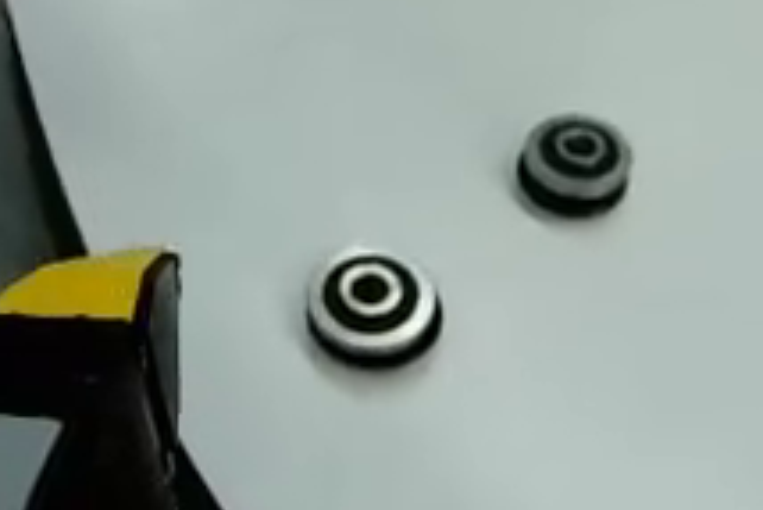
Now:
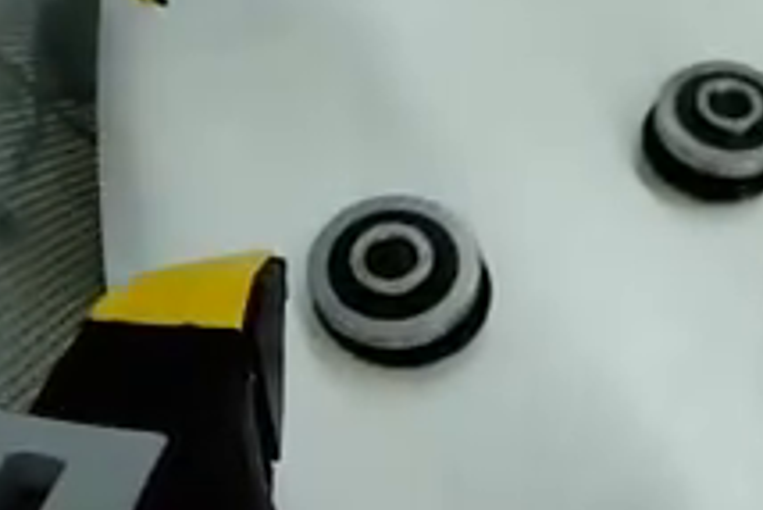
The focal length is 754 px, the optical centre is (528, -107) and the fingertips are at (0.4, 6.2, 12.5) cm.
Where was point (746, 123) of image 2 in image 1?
[594, 158]
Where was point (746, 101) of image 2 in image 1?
[592, 143]
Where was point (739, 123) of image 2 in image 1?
[589, 159]
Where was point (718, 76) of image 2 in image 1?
[569, 126]
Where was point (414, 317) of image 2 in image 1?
[391, 331]
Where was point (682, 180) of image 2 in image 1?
[552, 203]
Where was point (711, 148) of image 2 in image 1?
[571, 178]
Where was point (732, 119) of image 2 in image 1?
[584, 156]
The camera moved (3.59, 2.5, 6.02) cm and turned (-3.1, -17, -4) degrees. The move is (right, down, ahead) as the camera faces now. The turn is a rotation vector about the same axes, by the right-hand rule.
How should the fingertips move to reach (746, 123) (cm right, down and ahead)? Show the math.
Same point in image 1: (594, 158)
Lens distortion: too large to triangulate
Depth by eye ≈ 19.5 cm
Right of the camera ≈ 6.0 cm
Down from the camera ≈ 6.3 cm
From the fingertips = (right, down, depth) − fingertips = (6.0, 6.3, 19.5) − (0.4, 6.2, 12.5) = (5.6, 0.1, 7.0) cm
If I closed now, would that point be between the fingertips? no
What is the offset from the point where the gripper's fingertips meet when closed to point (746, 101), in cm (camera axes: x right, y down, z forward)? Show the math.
Same point in image 1: (592, 143)
Lens distortion: too large to triangulate
Depth by eye ≈ 20.4 cm
Right of the camera ≈ 6.2 cm
Down from the camera ≈ 6.0 cm
From the fingertips = (right, down, depth) − fingertips = (6.2, 6.0, 20.4) − (0.4, 6.2, 12.5) = (5.8, -0.2, 7.9) cm
If I closed now, would that point be between the fingertips? no
